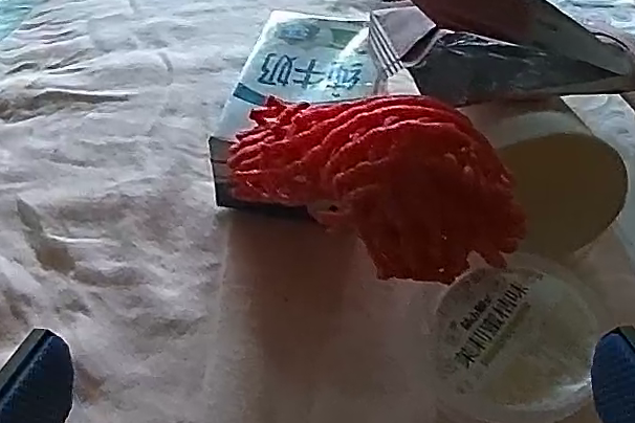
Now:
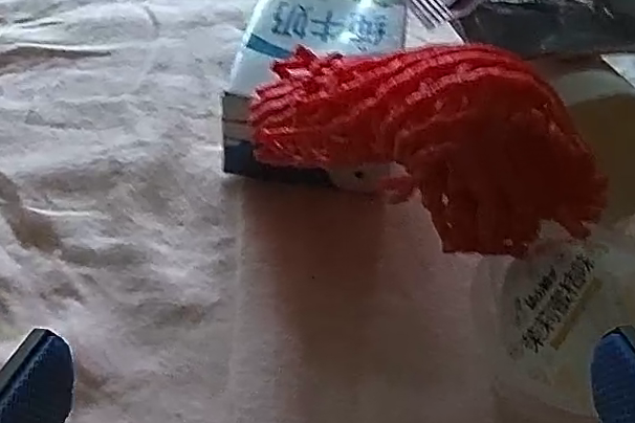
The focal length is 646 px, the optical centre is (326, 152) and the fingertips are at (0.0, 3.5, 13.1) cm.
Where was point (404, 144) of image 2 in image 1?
[340, 185]
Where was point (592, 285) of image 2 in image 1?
[522, 309]
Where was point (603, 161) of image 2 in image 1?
[523, 198]
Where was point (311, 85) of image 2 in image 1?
[278, 131]
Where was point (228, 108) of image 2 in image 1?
[214, 150]
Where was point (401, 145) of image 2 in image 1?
[338, 185]
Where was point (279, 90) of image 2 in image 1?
[254, 135]
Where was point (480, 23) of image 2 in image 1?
[440, 70]
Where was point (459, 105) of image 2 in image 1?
[385, 151]
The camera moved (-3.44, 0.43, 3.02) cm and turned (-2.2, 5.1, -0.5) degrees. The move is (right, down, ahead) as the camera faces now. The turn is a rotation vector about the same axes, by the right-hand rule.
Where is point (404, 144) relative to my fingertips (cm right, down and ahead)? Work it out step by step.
Match in image 1: (340, 185)
Lens distortion: small
With the camera's turn undone = (340, 185) rotated by (2.2, -5.1, 0.5) degrees = (282, 160)
Disparity in x = 282 - 404 = -122 px
Pixels from centre = 282 - 326 = -44 px
Depth = (focal length × move right - pixels from centre × move ahead) / disparity = (646 × (-3.44) - (-44) × 3.02) / (-122) = (-2222.24 - (-132.88)) / (-122) = -2089.36 / (-122) = 17.1 cm
Right of the camera = (x - centre x) × depth / focal length = (404 - 326) × 17.1 / 646 = 2.1 cm
Down from the camera = (y - centre y) × depth / focal length = (144 - 152) × 17.1 / 646 = -0.2 cm
From the fingertips = (right, down, depth) - fingertips = (2.1, -0.2, 17.1) - (0.0, 3.5, 13.1) = (2.1, -3.7, 4.0) cm
Between the fingers? no
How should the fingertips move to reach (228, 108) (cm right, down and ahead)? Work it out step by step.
Match in image 1: (214, 150)
Lens distortion: small
With the camera's turn undone = (214, 150) rotated by (2.2, -5.1, 0.5) degrees = (154, 124)
Disparity in x = 154 - 228 = -74 px
Pixels from centre = 154 - 326 = -172 px
Depth = (focal length × move right - pixels from centre × move ahead) / disparity = (646 × (-3.44) - (-172) × 3.02) / (-74) = (-2222.24 - (-519.44)) / (-74) = -1702.8 / (-74) = 23.0 cm
Right of the camera = (x - centre x) × depth / focal length = (228 - 326) × 23.0 / 646 = -3.5 cm
Down from the camera = (y - centre y) × depth / focal length = (108 - 152) × 23.0 / 646 = -1.6 cm
From the fingertips = (right, down, depth) - fingertips = (-3.5, -1.6, 23.0) - (0.0, 3.5, 13.1) = (-3.5, -5.1, 9.9) cm
Between the fingers? no
